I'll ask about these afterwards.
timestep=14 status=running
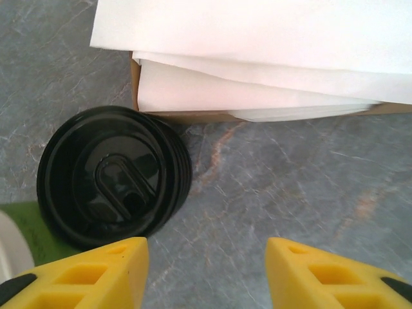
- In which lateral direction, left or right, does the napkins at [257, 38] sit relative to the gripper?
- Right, no doubt.
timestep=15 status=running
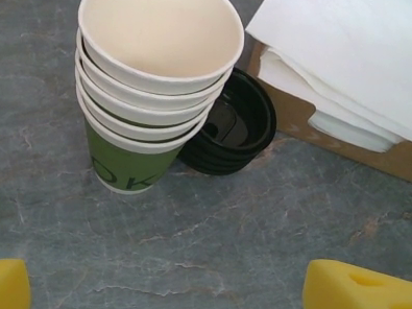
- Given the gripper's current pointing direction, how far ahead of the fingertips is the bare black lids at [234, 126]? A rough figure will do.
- 255 mm ahead.
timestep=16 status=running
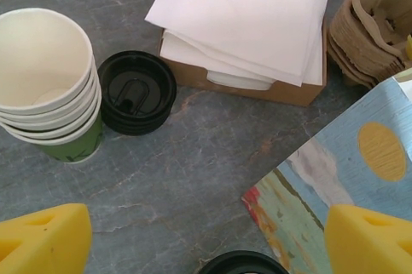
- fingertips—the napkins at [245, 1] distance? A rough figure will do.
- 389 mm from the fingertips.
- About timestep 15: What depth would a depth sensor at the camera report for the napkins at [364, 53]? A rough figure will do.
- Roughly 404 mm.
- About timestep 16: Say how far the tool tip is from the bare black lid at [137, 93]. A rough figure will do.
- Estimated at 301 mm.
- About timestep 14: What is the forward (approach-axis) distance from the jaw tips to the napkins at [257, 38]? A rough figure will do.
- Approx. 84 mm.
